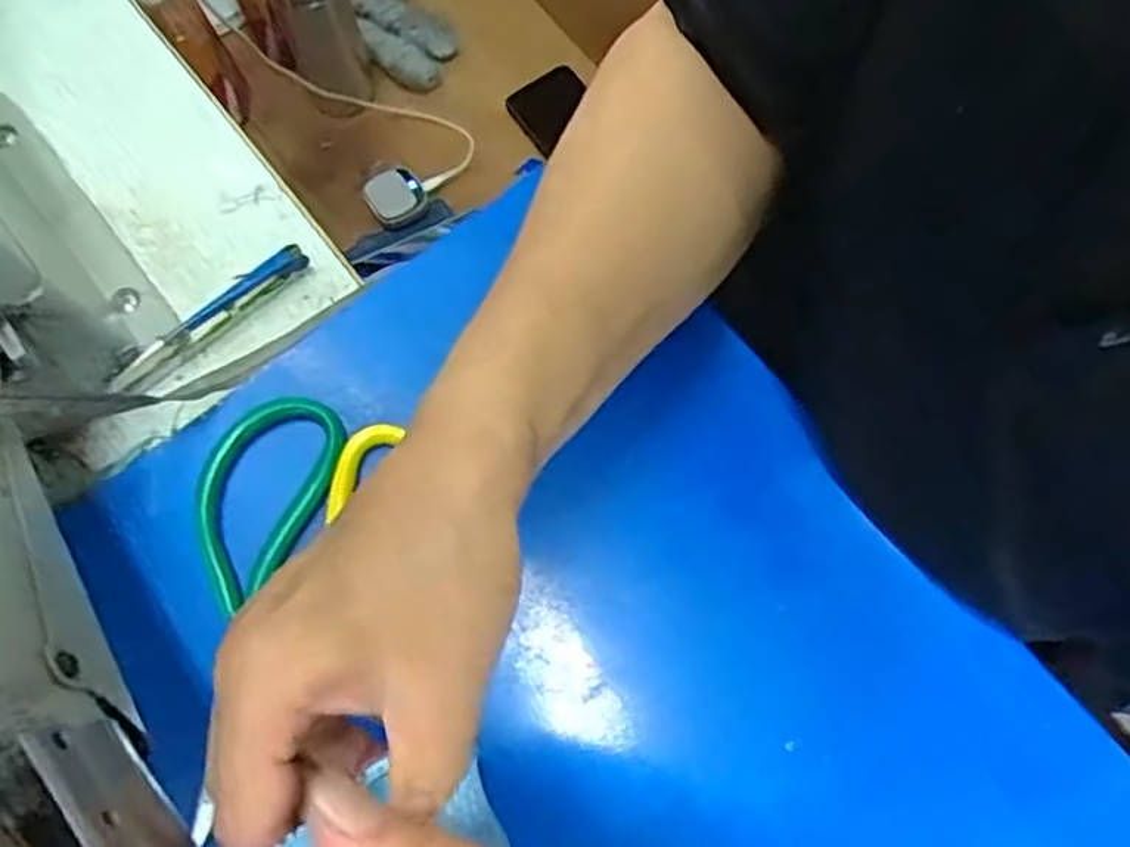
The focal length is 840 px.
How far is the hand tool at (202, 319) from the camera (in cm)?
40.8
